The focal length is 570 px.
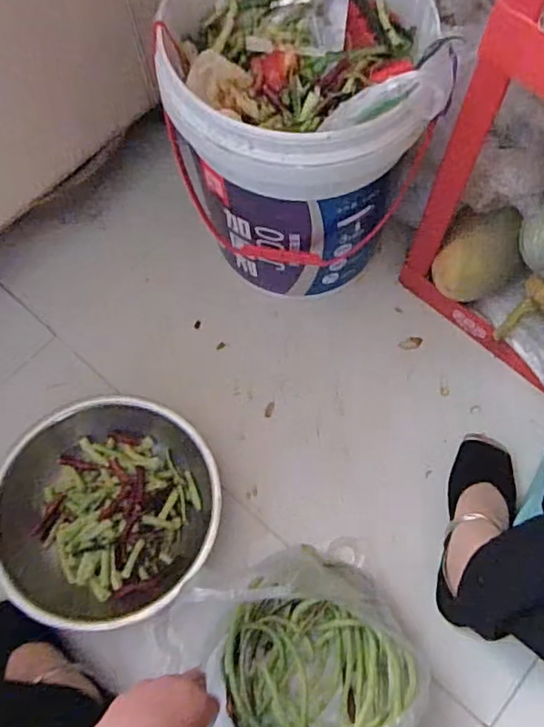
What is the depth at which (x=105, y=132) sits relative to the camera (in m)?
0.846

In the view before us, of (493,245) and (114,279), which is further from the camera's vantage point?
(114,279)

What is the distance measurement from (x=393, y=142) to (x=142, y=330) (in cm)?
47.2

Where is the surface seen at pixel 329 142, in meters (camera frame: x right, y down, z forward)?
(0.057, -0.213, 0.569)

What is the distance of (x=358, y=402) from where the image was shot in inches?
32.85

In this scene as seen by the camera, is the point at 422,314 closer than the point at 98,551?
No

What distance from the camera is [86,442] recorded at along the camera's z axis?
0.799 metres

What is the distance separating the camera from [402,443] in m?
0.808

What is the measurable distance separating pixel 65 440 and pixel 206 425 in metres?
0.188

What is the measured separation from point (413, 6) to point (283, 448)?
555mm

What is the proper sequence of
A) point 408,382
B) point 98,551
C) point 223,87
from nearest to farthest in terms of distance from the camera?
point 223,87 → point 98,551 → point 408,382

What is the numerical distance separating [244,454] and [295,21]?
523 mm

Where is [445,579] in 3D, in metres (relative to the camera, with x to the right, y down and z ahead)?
(0.219, 0.273, 0.693)

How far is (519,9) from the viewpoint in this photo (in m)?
0.474

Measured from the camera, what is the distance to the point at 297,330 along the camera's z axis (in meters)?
0.866

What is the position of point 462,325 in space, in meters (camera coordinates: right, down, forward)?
(0.286, -0.056, 0.844)

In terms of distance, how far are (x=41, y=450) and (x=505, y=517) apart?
617mm

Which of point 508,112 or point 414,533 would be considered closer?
point 508,112

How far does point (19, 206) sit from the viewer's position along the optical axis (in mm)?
817

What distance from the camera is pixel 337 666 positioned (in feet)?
2.214

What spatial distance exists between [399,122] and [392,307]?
347 mm

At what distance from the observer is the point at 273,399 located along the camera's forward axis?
2.729ft

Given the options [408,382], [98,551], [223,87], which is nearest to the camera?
[223,87]
